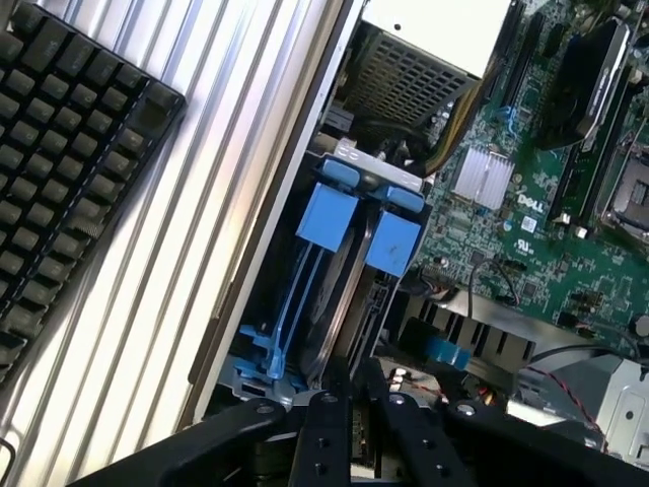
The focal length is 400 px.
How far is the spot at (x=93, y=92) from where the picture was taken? 0.278 m
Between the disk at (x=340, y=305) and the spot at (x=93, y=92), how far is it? 0.235 m
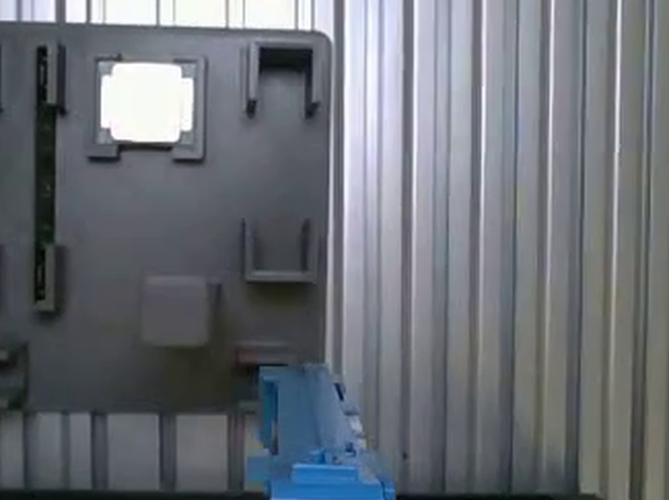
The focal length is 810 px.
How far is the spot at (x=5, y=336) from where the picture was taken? 0.433 m
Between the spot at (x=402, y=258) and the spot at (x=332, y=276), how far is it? 0.042 m
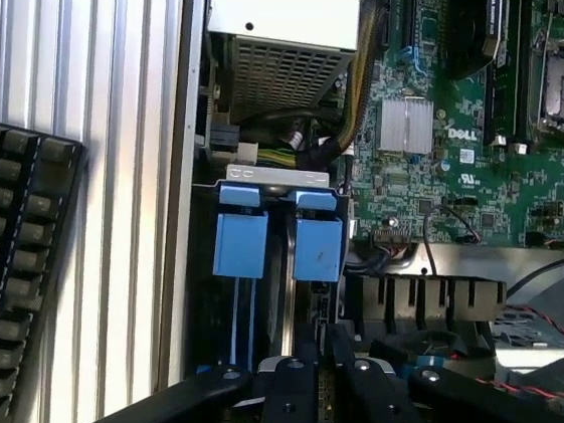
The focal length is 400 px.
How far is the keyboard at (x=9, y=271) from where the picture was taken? 0.273 m
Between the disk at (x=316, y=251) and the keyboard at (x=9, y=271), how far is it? 0.227 m
